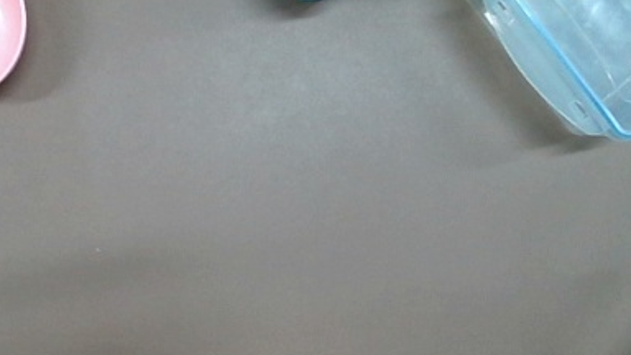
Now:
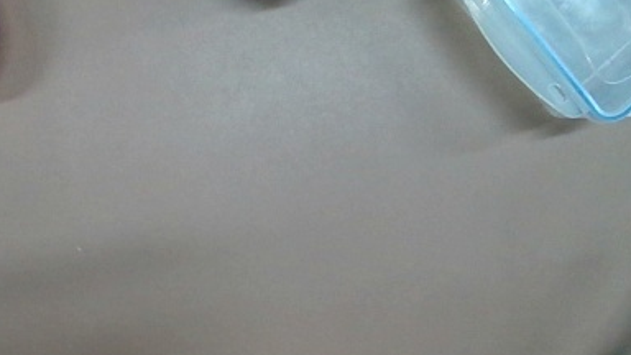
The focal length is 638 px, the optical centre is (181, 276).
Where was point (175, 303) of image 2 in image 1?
[191, 306]
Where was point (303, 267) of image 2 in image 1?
[319, 274]
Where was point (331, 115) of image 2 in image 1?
[352, 126]
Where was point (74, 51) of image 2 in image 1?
[101, 54]
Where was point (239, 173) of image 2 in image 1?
[259, 180]
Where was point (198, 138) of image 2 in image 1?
[219, 144]
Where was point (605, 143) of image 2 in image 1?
[622, 161]
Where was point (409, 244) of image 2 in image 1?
[426, 255]
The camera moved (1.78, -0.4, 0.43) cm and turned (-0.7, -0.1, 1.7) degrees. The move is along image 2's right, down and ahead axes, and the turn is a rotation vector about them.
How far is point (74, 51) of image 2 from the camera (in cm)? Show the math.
In image 1: (101, 54)
Lens distortion: small
Without the rotation = (101, 54) rotated by (0.7, 0.1, -1.7) degrees = (95, 48)
Disparity in x = 95 − 74 = 21 px
Pixels from centre = 95 − 181 = -86 px
Depth = (focal length × move right − pixels from centre × move ahead) ÷ disparity = (638 × 1.78 − (-86) × 0.43) ÷ 21 = (1135.64 − (-36.98)) ÷ 21 = 1172.62 ÷ 21 = 55.8 cm
